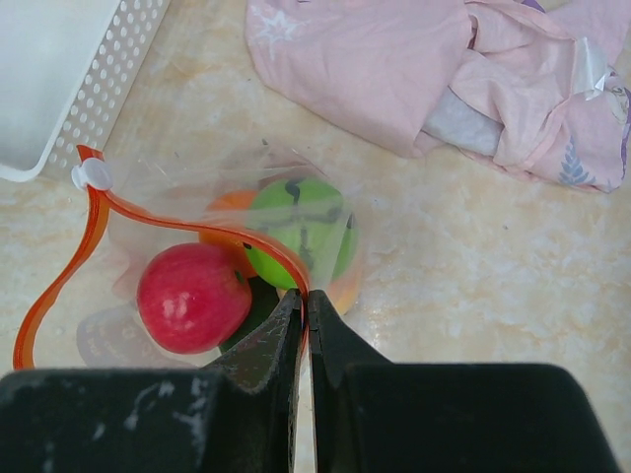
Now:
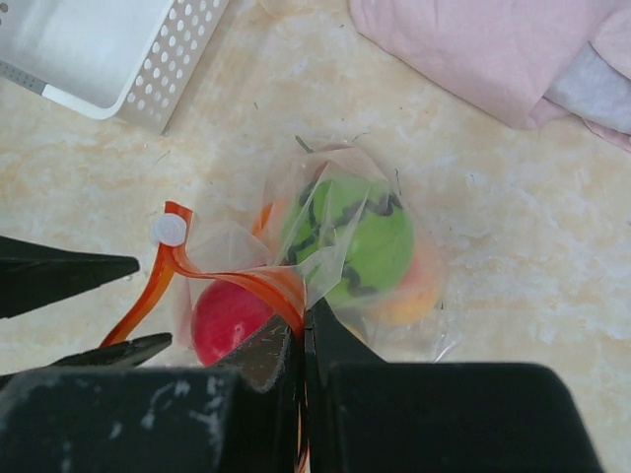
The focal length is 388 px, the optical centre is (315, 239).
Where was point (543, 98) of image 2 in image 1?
[422, 132]
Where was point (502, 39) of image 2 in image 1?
[381, 88]
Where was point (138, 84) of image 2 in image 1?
[59, 145]
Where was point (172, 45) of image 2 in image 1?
[89, 106]
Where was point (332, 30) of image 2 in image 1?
[241, 83]
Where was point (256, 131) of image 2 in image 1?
[179, 178]
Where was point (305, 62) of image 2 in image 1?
[219, 113]
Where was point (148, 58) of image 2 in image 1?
[67, 120]
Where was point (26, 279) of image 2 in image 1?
moved
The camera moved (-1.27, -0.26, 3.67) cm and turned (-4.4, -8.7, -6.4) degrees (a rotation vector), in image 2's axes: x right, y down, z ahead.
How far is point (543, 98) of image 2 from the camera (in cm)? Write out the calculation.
In image 1: (422, 132)
Lens distortion: small
With the camera's turn undone = (422, 132) rotated by (4.4, 8.7, 6.4) degrees = (506, 109)
Shift in x = 506 - 543 = -37 px
Pixels from centre = 506 - 315 = 191 px
Depth = (focal length * move right - pixels from centre * move ahead) / shift = (388 * (-1.27) - 191 * 3.67) / (-37) = (-492.76 - 700.97) / (-37) = -1193.73 / (-37) = 32.3 cm
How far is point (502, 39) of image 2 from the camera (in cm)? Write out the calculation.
In image 1: (381, 88)
Lens distortion: small
With the camera's turn undone = (381, 88) rotated by (4.4, 8.7, 6.4) degrees = (467, 58)
Shift in x = 467 - 502 = -35 px
Pixels from centre = 467 - 315 = 152 px
Depth = (focal length * move right - pixels from centre * move ahead) / shift = (388 * (-1.27) - 152 * 3.67) / (-35) = (-492.76 - 557.84) / (-35) = -1050.6 / (-35) = 30.0 cm
